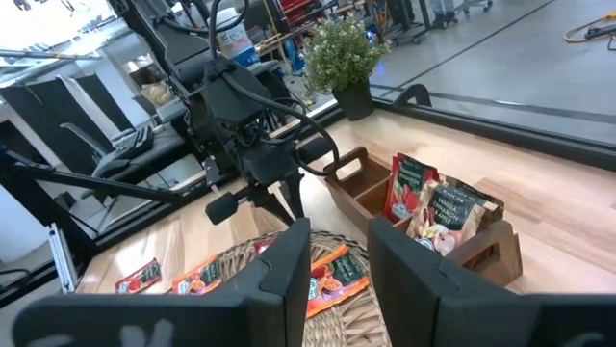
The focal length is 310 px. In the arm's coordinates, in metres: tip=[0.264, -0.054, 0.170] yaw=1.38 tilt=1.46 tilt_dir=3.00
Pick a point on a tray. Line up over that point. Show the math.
Tray: pixel (488, 254)
Spot straight below the gripper: below the image
Gap right in the image ≈ 0.085 m
Gap up in the image ≈ 0.103 m
Image right, in the arm's axes = (cos(yaw), sin(yaw)) = (cos(1.38), sin(1.38)) = (0.190, 0.982)
Image up, in the arm's axes = (-sin(yaw), cos(yaw)) = (-0.982, 0.190)
Move = gap right × image right + gap up × image up = 0.085 × (0.190, 0.982) + 0.103 × (-0.982, 0.190) = (-0.085, 0.103) m
New position = tip + move = (0.264, -0.054) + (-0.085, 0.103) = (0.179, 0.049) m
Distance to move = √((-0.085)² + 0.103²) = 0.134 m
Lined up to begin with (within 0.02 m)? 0.134 ≥ 0.02, so no
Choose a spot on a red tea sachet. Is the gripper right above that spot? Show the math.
Red tea sachet: pixel (411, 173)
Spot straight below the gripper: below the image
Gap right in the image ≈ 0.061 m
Gap up in the image ≈ 0.222 m
Image right, in the arm's axes = (cos(yaw), sin(yaw)) = (cos(1.38), sin(1.38)) = (0.190, 0.982)
Image up, in the arm's axes = (-sin(yaw), cos(yaw)) = (-0.982, 0.190)
Move = gap right × image right + gap up × image up = 0.061 × (0.190, 0.982) + 0.222 × (-0.982, 0.190) = (-0.206, 0.102) m
New position = tip + move = (0.264, -0.054) + (-0.206, 0.102) = (0.058, 0.048) m
Distance to move = √((-0.206)² + 0.102²) = 0.230 m
Lined up (within 0.02 m)? 0.230 ≥ 0.02, so no
